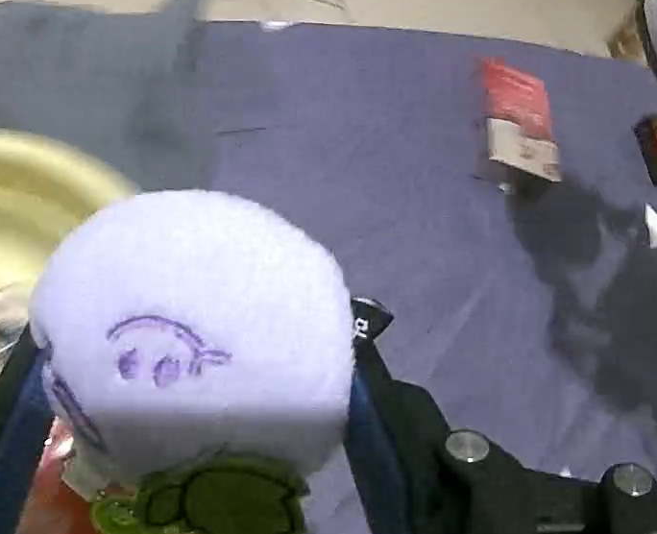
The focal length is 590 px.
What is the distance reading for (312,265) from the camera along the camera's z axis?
10.7cm

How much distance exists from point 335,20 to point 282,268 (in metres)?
1.067

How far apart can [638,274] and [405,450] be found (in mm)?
384

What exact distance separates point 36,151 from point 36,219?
30 mm

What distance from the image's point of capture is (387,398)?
100 mm

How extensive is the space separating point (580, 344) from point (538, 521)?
1.017ft

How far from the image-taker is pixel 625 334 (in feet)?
1.230

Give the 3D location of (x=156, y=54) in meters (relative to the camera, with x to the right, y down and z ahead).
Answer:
(-0.093, -0.117, 0.300)

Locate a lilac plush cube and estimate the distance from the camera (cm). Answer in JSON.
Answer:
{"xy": [198, 319], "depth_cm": 9.8}

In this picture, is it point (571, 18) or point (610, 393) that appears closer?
point (610, 393)

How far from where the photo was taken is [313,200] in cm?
32.3

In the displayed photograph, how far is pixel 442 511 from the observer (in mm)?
80

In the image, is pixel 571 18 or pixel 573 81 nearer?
pixel 573 81

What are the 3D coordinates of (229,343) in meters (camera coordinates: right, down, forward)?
(-0.016, 0.013, 0.098)

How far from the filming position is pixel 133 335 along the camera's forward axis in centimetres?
9.6

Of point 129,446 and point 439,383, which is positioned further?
point 439,383

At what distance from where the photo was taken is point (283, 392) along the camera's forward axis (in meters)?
0.099

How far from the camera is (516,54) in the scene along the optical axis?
0.451m
